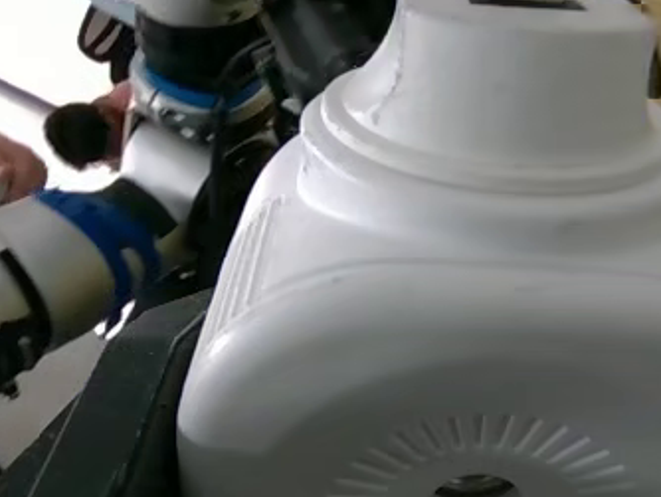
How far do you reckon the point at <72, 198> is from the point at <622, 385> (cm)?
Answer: 34 centimeters
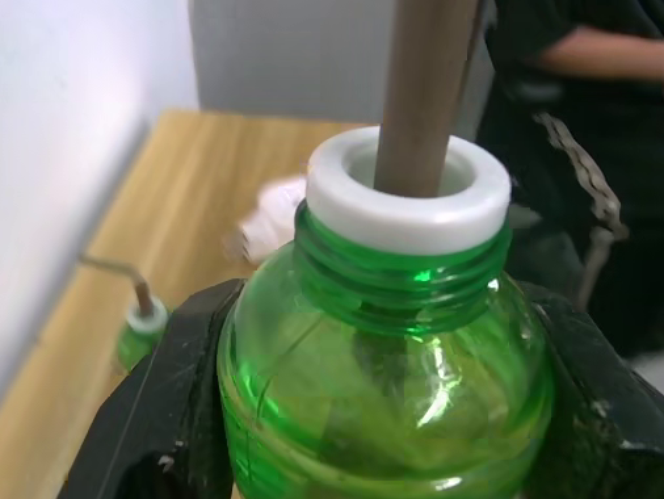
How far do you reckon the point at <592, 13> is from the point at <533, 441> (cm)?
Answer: 91 centimeters
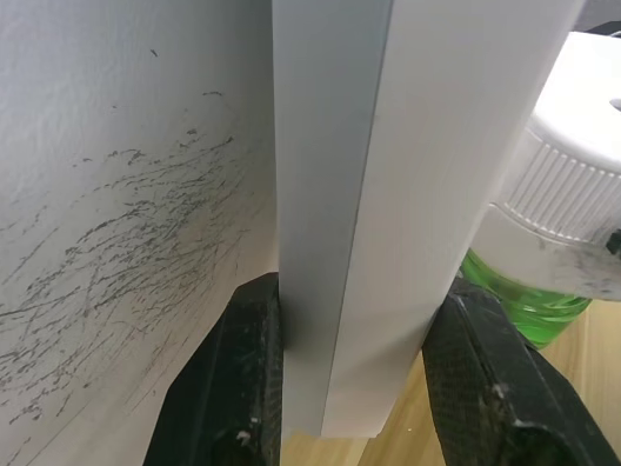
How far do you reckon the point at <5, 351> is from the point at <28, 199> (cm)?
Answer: 3 centimeters
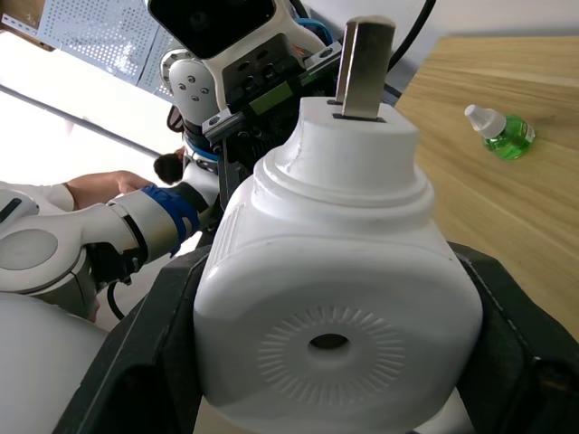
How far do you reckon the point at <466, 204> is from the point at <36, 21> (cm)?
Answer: 123 centimeters
